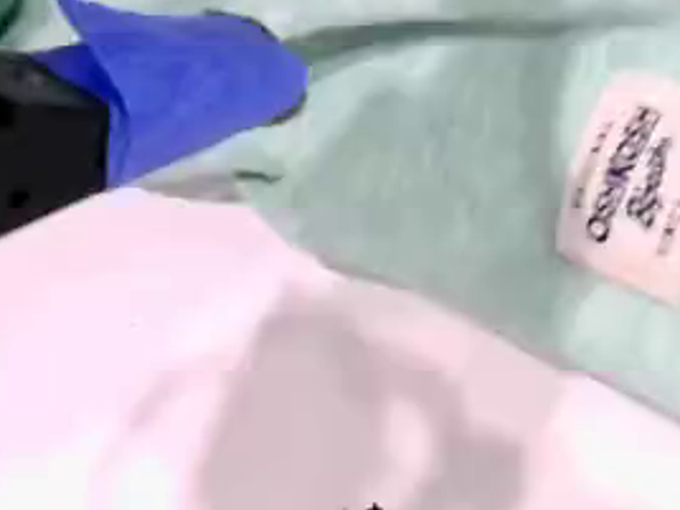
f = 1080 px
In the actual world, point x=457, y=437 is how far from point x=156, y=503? 5.9 centimetres
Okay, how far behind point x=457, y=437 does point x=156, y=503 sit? 3.5 centimetres
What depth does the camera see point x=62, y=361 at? 19.6 centimetres
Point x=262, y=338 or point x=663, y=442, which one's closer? point x=663, y=442
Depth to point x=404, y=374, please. 15.5 centimetres
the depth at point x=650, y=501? 13.8 centimetres
